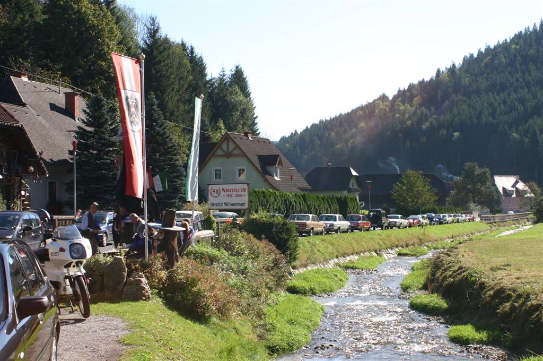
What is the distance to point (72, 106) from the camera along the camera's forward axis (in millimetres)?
47438

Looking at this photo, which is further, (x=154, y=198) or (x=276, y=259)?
(x=276, y=259)

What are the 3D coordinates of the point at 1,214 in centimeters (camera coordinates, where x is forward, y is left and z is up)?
(1728, 768, -97)

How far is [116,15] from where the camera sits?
67.8 m

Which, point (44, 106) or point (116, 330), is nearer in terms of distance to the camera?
point (116, 330)

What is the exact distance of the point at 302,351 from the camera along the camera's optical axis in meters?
15.3

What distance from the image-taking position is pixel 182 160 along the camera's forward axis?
59406mm

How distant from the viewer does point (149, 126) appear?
46750mm

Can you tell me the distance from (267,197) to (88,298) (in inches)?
1432

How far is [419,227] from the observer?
60438mm

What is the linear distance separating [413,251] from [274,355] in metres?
32.3

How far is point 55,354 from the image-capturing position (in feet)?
23.8

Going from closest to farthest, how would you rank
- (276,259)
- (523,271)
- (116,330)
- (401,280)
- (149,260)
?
1. (116,330)
2. (149,260)
3. (523,271)
4. (276,259)
5. (401,280)

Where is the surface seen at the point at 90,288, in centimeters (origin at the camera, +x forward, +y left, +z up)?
(1255, 373, -222)

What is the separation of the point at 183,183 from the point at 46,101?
11974 millimetres

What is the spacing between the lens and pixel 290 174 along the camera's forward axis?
64312 millimetres

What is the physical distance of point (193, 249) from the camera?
17.7 m

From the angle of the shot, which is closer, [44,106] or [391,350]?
[391,350]

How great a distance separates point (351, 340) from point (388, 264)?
2232cm

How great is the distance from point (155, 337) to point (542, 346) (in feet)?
26.7

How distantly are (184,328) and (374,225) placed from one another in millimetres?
47067

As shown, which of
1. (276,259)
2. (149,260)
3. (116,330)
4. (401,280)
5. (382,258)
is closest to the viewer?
(116,330)

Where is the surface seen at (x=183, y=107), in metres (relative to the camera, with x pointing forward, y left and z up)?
(66.69, 9.63, 8.00)
